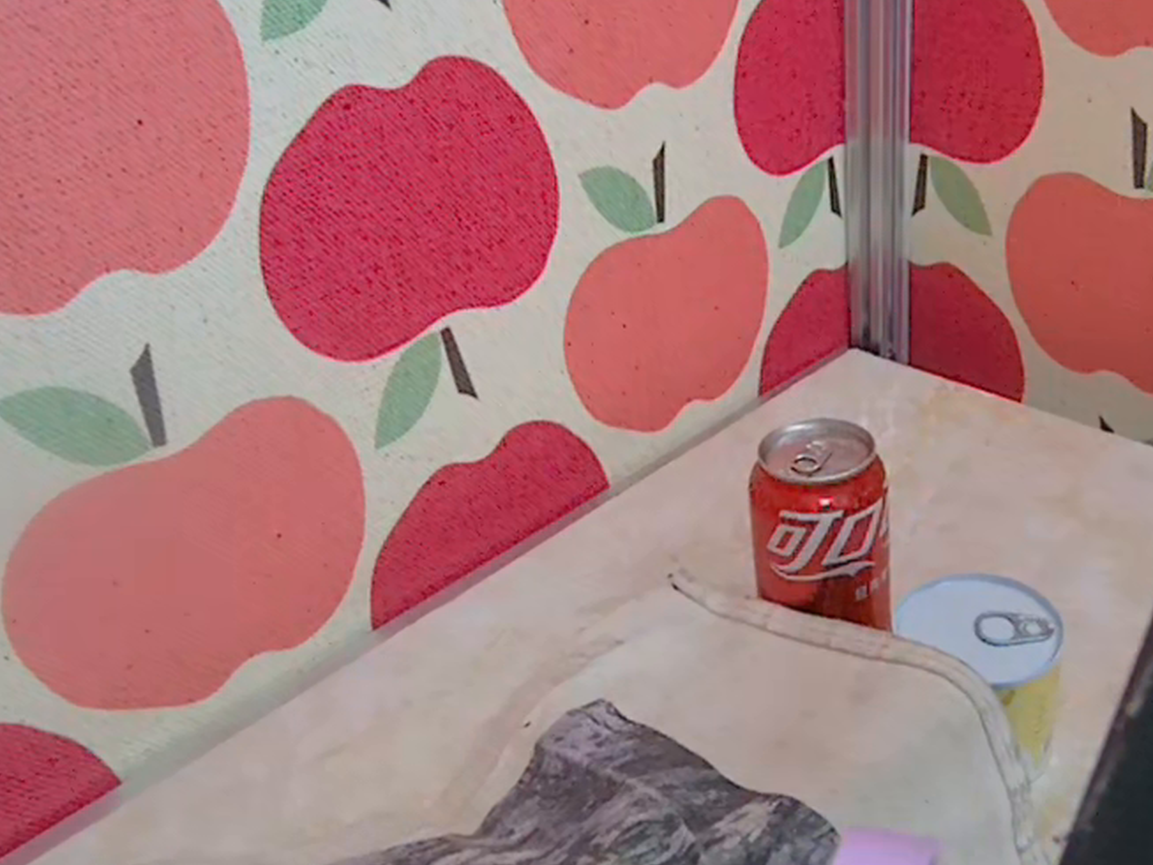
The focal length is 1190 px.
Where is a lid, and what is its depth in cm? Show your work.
Location: (972, 613)
Edge pixels: (918, 586), (1055, 661)
Span in the image = √((1055 − 918)² + (661 − 586)²) = 156 px
Actual span ≈ 6.8 cm
Depth = focal length × actual span ÷ span in the image = 1190 × 6.8 ÷ 156 = 51.9 cm
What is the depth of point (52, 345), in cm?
53.2
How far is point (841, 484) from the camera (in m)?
0.525
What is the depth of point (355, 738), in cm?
59.2
